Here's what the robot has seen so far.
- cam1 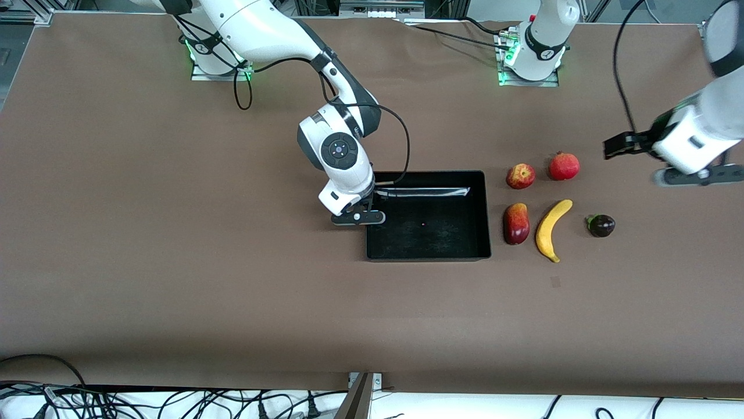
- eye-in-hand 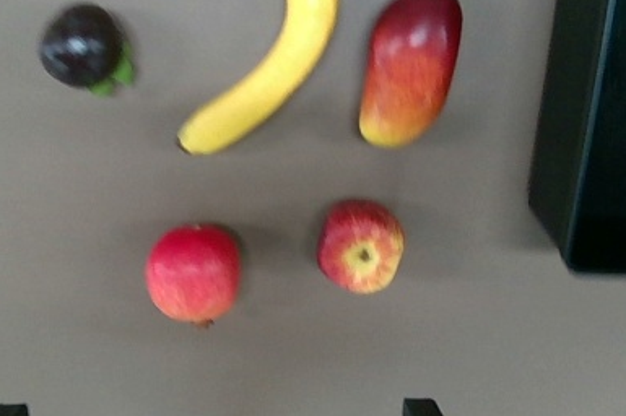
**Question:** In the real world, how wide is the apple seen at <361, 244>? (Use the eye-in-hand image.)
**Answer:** Approximately 64 millimetres.

